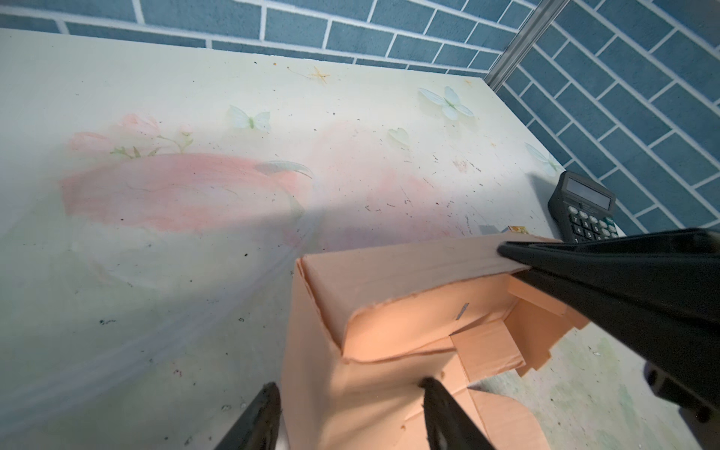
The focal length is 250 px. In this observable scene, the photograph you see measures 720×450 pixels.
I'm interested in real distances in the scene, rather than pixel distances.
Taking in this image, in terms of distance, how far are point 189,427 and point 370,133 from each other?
324 millimetres

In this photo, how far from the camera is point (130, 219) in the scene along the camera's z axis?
181 millimetres

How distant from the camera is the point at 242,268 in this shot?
0.191 metres

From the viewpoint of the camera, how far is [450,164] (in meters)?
0.370

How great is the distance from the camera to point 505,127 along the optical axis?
51.5cm

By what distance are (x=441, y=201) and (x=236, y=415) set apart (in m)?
0.288

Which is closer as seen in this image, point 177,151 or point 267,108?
point 177,151

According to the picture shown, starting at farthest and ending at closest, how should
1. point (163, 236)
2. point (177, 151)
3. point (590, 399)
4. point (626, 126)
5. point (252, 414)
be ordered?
point (626, 126) → point (590, 399) → point (177, 151) → point (163, 236) → point (252, 414)

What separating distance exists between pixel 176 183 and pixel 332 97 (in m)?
0.228

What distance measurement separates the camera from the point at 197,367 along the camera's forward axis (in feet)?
0.504

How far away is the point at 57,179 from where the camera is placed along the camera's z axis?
177 millimetres

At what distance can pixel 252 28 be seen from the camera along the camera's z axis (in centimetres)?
31.4

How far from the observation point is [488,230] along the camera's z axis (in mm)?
326

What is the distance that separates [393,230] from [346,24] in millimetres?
303

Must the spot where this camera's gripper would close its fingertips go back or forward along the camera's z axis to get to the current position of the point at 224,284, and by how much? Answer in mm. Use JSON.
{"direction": "forward", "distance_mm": 88}

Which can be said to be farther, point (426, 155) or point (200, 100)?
point (426, 155)

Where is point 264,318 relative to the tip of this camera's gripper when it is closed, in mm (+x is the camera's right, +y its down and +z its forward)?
(-60, -3, 87)

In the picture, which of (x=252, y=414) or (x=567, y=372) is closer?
(x=252, y=414)

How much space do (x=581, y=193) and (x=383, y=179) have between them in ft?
1.146

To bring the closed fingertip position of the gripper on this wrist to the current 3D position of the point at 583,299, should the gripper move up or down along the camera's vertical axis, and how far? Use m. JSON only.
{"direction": "up", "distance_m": 0.031}

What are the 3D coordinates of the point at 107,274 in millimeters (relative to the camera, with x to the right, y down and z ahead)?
(-154, 17, 160)

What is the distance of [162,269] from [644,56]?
0.789 metres

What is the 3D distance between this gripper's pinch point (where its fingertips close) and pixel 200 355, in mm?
113

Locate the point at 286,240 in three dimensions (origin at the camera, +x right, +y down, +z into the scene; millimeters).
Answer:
(-54, -3, 216)

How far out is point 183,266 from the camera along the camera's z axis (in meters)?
0.178

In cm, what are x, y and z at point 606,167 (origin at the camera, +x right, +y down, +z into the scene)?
(53.9, -15.3, 53.0)

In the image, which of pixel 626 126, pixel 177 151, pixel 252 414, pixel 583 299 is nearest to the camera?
pixel 252 414
